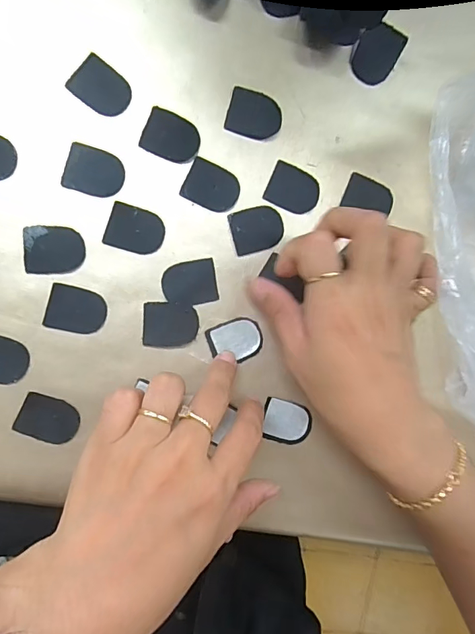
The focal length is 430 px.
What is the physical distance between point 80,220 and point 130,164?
0.046 metres

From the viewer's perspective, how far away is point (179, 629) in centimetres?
33.1

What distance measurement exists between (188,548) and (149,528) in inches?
0.81

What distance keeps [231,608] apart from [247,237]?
0.969 ft

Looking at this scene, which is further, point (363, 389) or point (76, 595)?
point (363, 389)

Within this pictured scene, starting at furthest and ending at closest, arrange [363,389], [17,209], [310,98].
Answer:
[310,98]
[17,209]
[363,389]

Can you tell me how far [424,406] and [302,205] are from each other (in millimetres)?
144

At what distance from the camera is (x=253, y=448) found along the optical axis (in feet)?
0.747

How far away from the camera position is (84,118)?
10.16 inches

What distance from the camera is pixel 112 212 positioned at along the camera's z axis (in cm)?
26.2

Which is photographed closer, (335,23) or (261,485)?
(261,485)

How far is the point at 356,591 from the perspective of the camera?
1.119m

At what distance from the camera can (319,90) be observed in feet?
0.923

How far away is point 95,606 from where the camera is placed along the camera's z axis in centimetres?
17.6

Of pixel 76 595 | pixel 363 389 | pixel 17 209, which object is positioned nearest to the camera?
pixel 76 595

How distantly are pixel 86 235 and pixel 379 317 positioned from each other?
0.177 meters

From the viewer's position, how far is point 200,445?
0.210 metres

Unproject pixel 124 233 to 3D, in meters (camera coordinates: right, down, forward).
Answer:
(-0.069, -0.051, 0.265)

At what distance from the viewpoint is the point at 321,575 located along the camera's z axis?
1128 millimetres

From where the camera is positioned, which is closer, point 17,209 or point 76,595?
point 76,595

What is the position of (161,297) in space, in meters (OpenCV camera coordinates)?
(-0.047, -0.012, 0.269)

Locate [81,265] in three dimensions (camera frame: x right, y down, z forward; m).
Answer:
(-0.095, -0.031, 0.262)

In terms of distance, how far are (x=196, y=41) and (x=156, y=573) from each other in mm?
293
